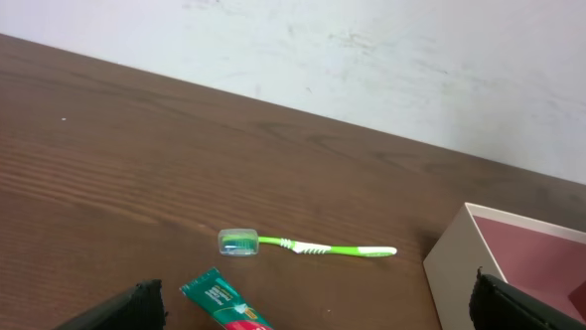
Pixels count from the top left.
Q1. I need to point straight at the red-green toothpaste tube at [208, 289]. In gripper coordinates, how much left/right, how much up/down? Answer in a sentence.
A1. Aligning the claw with the red-green toothpaste tube at [208, 289] in the gripper's own frame takes 8.3 cm to the left and 12.0 cm down.

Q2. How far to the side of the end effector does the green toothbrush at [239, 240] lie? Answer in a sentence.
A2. The side offset from the fingertips to the green toothbrush at [239, 240] works out to 6.8 cm to the left.

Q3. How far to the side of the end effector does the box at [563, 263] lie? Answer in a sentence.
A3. The side offset from the fingertips to the box at [563, 263] works out to 27.6 cm to the right.

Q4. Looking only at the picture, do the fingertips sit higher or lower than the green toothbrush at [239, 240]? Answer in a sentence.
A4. In the picture, the fingertips appear lower than the green toothbrush at [239, 240].

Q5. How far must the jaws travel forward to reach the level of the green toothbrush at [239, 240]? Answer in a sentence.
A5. The forward offset of the green toothbrush at [239, 240] from the gripper's fingertips along the gripper's axis is 18.0 cm.

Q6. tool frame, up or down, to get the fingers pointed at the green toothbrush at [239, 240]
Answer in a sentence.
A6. To aim directly at the green toothbrush at [239, 240], the end effector must shift, in its own frame, down.

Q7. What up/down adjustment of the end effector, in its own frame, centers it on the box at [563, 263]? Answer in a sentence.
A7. For the arm to point straight at the box at [563, 263], its up/down shift in gripper coordinates is 16.4 cm down.

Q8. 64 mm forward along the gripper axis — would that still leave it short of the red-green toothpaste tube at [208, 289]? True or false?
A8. True

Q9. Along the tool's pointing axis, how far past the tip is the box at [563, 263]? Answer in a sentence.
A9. In the gripper's forward direction, the gap from the tips to the box at [563, 263] measures 20.3 cm.

